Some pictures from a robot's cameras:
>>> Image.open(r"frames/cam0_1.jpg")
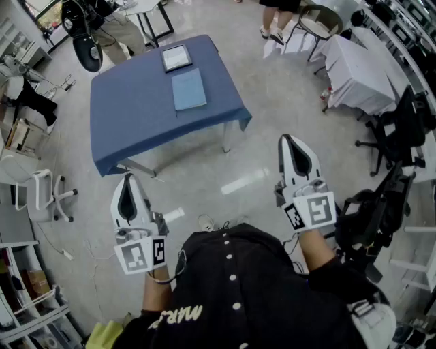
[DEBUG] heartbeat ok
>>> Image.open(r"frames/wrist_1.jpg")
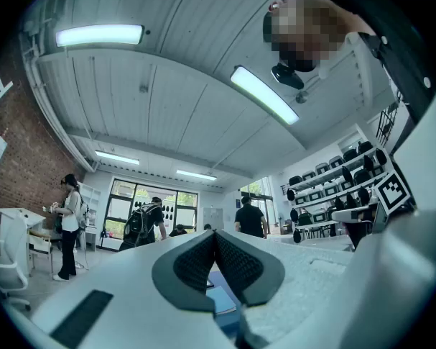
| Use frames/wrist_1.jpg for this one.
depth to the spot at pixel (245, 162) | 3.2 m |
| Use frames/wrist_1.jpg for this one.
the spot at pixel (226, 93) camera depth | 1.3 m |
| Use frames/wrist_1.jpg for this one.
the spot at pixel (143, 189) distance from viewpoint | 3.8 m |
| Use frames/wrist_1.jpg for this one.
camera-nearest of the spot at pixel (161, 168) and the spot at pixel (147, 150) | The spot at pixel (147, 150) |
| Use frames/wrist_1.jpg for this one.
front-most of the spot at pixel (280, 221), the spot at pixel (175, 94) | The spot at pixel (175, 94) |
